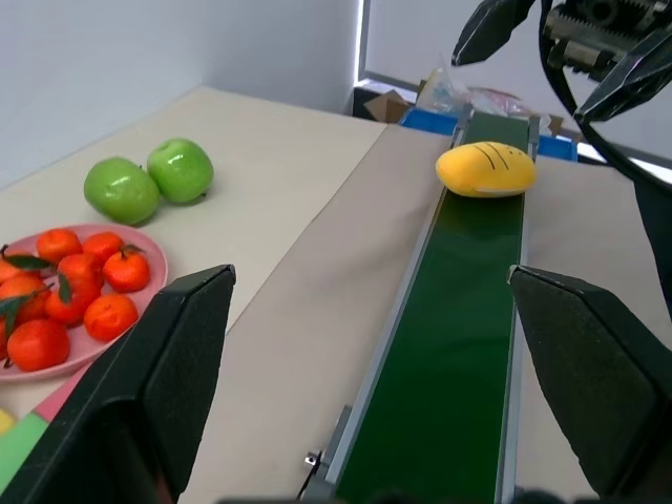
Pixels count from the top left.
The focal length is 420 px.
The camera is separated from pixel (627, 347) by 6.5 centimetres.
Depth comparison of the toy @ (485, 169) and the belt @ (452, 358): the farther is the toy.
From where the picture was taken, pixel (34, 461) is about 5.3 centimetres away.
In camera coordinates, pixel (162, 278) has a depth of 40.1 centimetres.
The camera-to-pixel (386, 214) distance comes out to 51.2 centimetres.
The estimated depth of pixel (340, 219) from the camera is 50.3 centimetres.
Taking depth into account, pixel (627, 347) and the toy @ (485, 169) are 35.9 centimetres apart.
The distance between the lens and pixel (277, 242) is 47.0 centimetres.
